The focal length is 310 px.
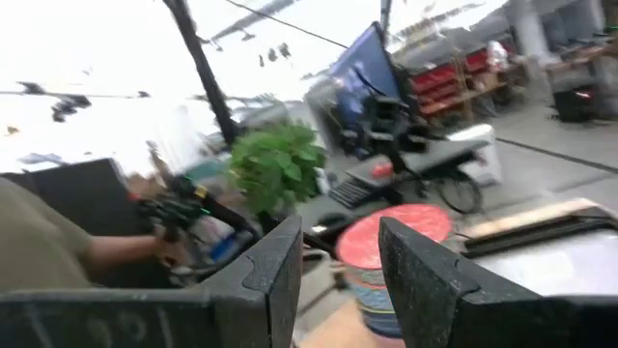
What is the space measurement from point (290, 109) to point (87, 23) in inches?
90.10

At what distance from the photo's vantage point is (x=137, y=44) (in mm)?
3445

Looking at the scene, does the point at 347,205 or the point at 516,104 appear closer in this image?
the point at 347,205

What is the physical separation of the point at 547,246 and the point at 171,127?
4.02 m

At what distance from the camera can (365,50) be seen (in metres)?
1.31

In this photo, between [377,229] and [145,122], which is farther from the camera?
[145,122]

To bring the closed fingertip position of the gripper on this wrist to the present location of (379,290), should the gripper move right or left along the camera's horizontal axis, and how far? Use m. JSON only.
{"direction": "right", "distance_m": 0.054}

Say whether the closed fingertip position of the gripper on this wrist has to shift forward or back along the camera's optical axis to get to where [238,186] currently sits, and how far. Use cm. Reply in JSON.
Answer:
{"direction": "forward", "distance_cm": 55.5}

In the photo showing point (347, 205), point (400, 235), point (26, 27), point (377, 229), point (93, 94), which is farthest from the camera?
point (93, 94)

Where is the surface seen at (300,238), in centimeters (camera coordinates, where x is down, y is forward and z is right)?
(1.9, 9.8, -0.3)

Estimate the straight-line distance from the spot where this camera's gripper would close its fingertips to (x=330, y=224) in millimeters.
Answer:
1172

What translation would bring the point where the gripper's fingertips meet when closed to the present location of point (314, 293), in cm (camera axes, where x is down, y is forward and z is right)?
(23.5, 56.5, -0.3)

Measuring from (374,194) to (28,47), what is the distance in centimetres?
335.8

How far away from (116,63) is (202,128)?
3.776ft

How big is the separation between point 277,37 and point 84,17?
2.12 metres

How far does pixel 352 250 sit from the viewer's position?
0.33m

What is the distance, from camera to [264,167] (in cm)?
62.9

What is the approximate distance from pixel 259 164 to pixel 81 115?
144.31 inches

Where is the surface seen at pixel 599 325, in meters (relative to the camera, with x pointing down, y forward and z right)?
(0.017, 0.035, 0.032)

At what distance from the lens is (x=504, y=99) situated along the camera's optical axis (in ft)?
16.76

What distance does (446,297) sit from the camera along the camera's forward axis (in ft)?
0.20

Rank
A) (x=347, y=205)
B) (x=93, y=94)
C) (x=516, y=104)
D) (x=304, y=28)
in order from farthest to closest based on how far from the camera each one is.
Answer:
1. (x=516, y=104)
2. (x=304, y=28)
3. (x=93, y=94)
4. (x=347, y=205)

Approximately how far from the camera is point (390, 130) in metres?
0.66

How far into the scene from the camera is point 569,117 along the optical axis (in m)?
4.18

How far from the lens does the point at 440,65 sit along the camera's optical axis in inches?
191.28

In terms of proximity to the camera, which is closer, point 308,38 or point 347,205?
point 347,205

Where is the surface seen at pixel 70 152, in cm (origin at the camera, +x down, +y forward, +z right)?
(-24.7, 328.4, -253.6)
